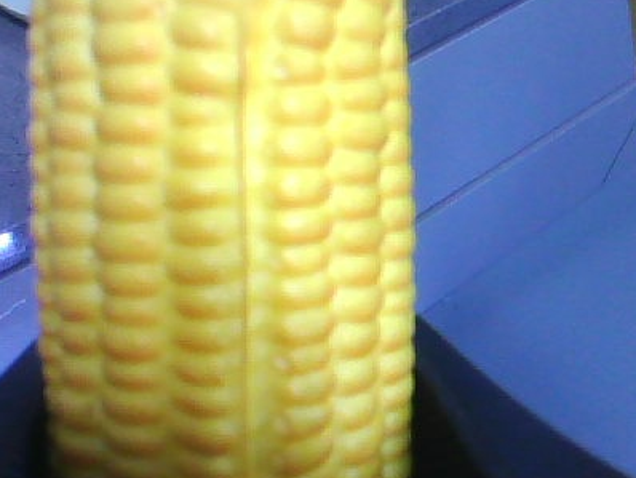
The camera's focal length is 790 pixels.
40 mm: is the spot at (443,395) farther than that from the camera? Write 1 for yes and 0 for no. 1
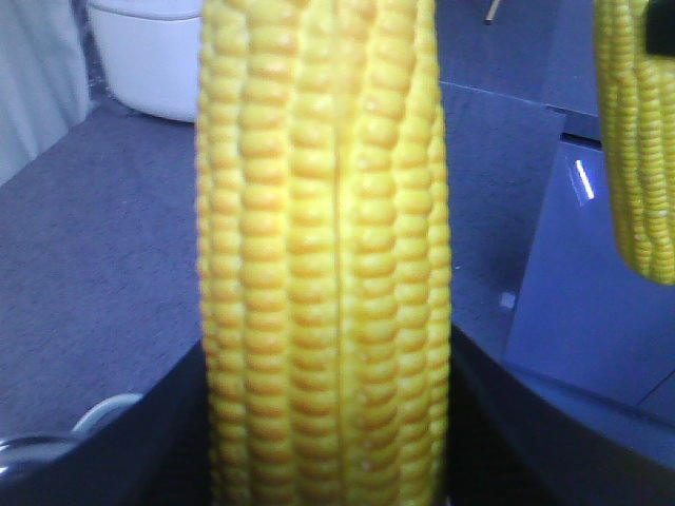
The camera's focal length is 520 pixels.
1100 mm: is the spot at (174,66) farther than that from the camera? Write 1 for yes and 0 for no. 0
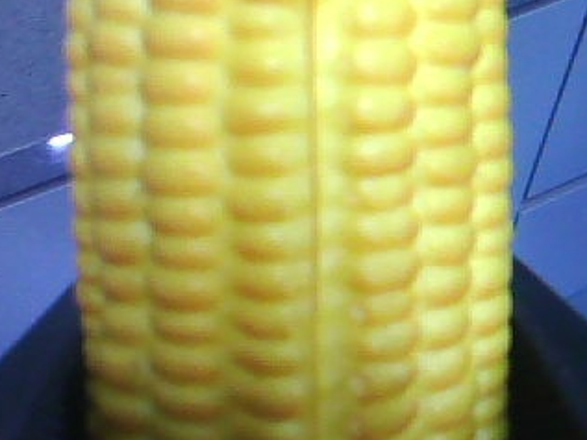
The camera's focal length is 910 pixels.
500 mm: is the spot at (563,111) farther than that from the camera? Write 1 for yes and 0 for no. 1
